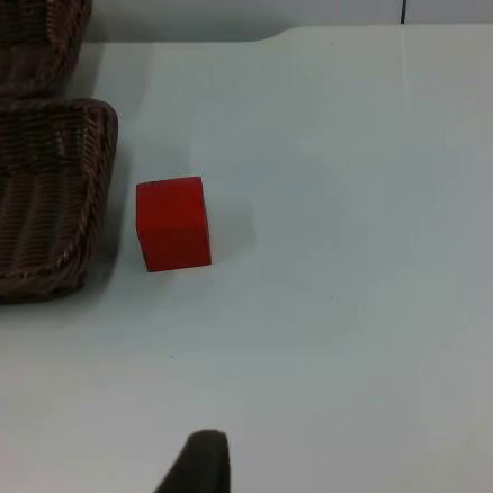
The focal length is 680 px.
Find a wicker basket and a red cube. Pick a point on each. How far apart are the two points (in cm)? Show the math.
Wicker basket: pixel (6, 180), depth ≈ 57.5 cm
Red cube: pixel (171, 218), depth ≈ 48.3 cm
Difference in the image plane ≈ 15.4 cm
Depth difference = 57.5 - 48.3 = 9.2 cm
Straight-line distance = sqrt(difference in the image plane^2 + depth difference^2) = sqrt(15.4^2 + 9.2^2) = 17.9 cm
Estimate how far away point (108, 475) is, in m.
0.416
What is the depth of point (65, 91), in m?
0.626
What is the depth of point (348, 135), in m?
0.608
